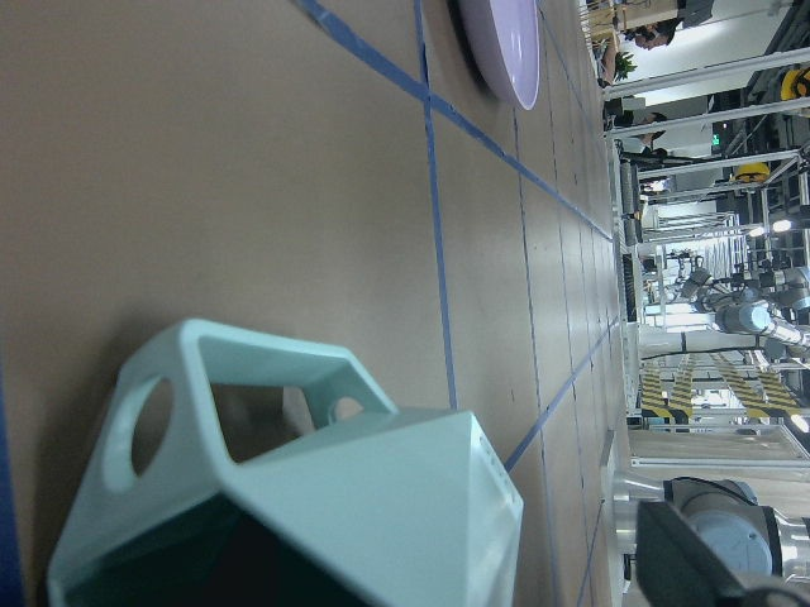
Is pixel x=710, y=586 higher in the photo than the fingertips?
No.

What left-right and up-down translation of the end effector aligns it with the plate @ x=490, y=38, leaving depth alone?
Right: 1.5 inches; up: 7.9 inches.

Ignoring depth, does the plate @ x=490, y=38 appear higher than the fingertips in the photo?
Yes.

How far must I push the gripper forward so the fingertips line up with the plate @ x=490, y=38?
About 9.3 inches.

